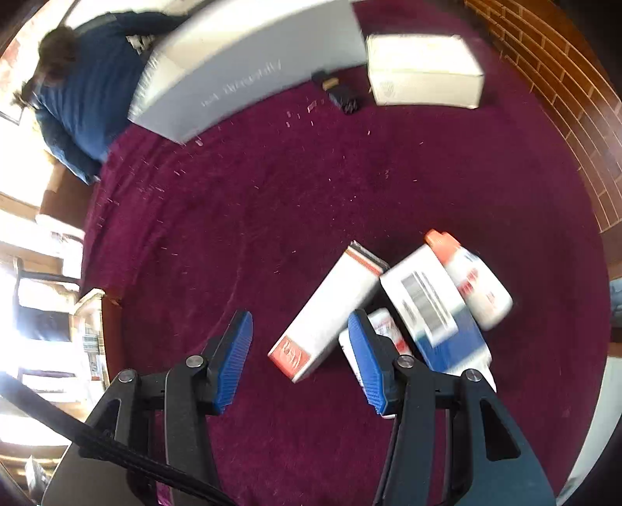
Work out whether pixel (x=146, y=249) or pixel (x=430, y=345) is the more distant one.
Pixel (x=146, y=249).
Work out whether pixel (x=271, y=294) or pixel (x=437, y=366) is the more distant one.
Pixel (x=271, y=294).
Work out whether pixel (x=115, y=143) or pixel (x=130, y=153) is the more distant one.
Pixel (x=115, y=143).
